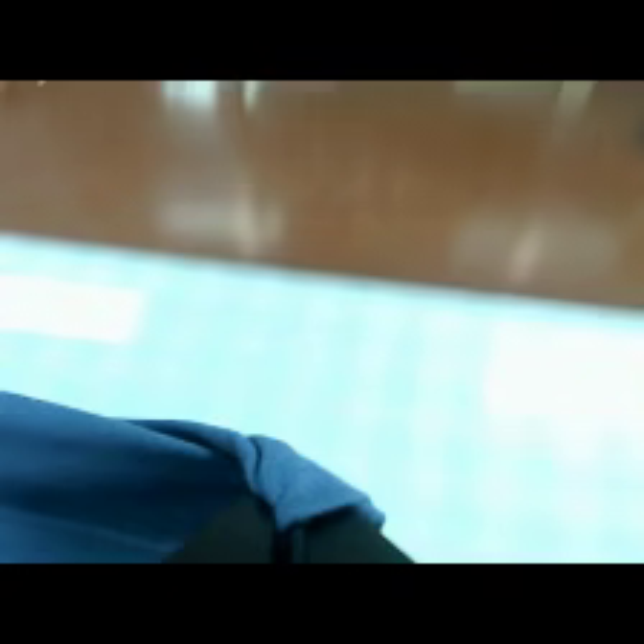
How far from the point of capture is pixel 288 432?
73.9cm
